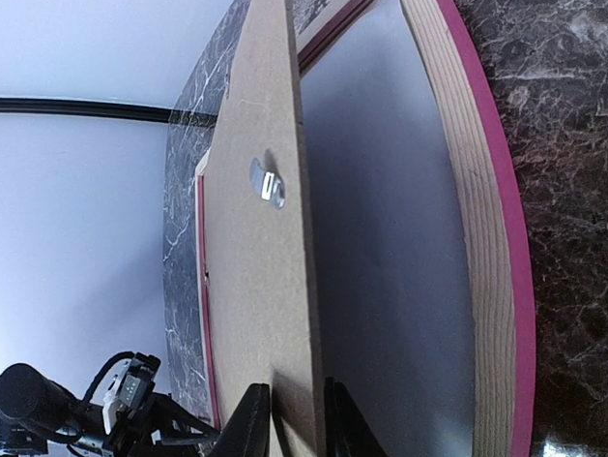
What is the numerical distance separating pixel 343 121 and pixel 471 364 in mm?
136

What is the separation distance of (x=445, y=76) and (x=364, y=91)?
2.14 inches

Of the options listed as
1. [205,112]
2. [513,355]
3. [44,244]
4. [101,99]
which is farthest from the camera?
[101,99]

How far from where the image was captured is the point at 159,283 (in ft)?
2.461

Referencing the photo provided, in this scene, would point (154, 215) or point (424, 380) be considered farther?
point (154, 215)

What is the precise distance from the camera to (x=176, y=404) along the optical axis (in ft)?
1.027

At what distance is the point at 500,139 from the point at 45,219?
854 mm

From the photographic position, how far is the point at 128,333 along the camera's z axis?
698mm

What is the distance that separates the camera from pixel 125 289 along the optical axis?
0.706 meters

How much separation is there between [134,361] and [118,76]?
610 mm

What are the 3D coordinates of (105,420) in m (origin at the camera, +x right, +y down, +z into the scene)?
(-0.187, 0.183, 0.239)

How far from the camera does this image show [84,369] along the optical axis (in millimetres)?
630

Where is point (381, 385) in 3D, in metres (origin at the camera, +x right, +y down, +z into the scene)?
(0.037, 0.073, 0.141)

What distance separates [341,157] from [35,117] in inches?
33.56

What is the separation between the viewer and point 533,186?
9.1cm

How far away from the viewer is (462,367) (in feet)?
0.347

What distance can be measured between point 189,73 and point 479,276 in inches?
26.95

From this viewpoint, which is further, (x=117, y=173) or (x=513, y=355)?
(x=117, y=173)

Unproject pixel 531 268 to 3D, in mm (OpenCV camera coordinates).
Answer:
(75, 13, 92)

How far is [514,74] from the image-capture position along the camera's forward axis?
93 mm

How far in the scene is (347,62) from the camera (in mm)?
173

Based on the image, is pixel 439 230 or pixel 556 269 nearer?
pixel 556 269

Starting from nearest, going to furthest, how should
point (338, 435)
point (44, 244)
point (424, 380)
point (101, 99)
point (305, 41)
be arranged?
point (338, 435), point (424, 380), point (305, 41), point (44, 244), point (101, 99)
